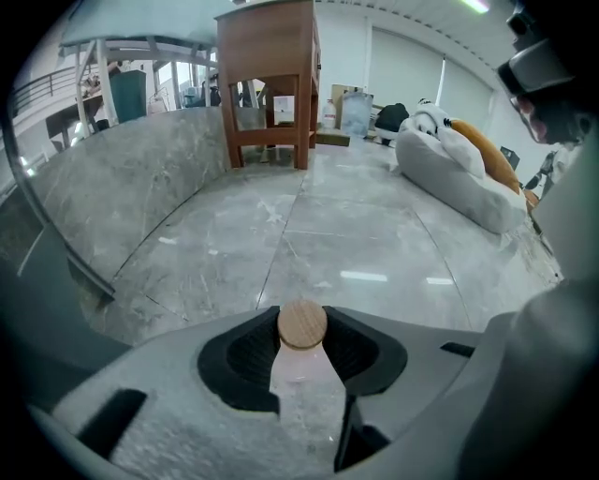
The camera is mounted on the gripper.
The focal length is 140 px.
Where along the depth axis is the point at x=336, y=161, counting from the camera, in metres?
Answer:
0.751 m.
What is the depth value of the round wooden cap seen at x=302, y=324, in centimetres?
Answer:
9.3 cm.
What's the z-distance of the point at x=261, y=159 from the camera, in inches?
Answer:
28.9 in.
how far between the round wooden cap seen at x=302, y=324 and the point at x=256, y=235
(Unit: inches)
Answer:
9.5 in.
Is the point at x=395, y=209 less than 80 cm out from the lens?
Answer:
Yes.
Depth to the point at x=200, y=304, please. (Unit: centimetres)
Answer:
19.1 cm.
